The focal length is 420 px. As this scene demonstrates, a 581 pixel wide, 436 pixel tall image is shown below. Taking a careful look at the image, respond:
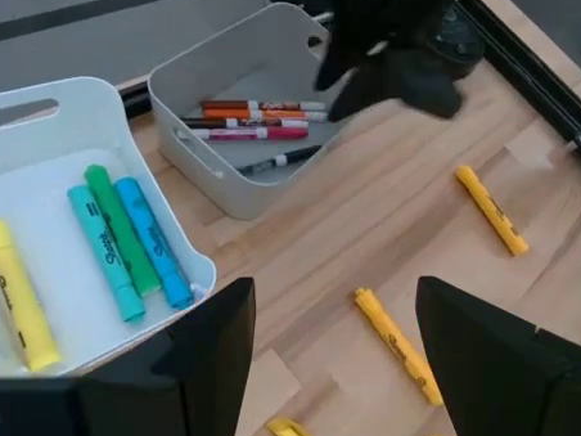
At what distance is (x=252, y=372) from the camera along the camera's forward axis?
13.17 inches

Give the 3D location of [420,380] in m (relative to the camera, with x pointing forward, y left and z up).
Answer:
(0.358, -0.115, -0.142)

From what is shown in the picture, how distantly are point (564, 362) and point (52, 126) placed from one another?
0.367m

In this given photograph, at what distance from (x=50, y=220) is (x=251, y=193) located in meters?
0.162

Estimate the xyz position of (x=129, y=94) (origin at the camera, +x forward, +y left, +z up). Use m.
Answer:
(0.395, 0.151, 0.116)

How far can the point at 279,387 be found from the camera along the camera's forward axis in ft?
1.098

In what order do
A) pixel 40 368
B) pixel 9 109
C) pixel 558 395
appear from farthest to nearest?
1. pixel 9 109
2. pixel 40 368
3. pixel 558 395

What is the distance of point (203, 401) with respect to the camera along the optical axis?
0.218 ft

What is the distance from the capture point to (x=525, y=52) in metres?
0.636

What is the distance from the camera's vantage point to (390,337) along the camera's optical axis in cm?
36.8

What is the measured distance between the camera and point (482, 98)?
0.585 meters

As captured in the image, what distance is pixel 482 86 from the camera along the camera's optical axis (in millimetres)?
598

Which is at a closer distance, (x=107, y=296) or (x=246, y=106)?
(x=107, y=296)

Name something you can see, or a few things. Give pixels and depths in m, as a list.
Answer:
- teal marker (103,254): 0.320 m
- blue marker (154,242): 0.335 m
- green marker (125,236): 0.331 m

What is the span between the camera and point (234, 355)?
8.4 centimetres

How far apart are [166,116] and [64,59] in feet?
4.428

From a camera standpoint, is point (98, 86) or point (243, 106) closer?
point (98, 86)

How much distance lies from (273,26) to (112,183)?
0.742 feet
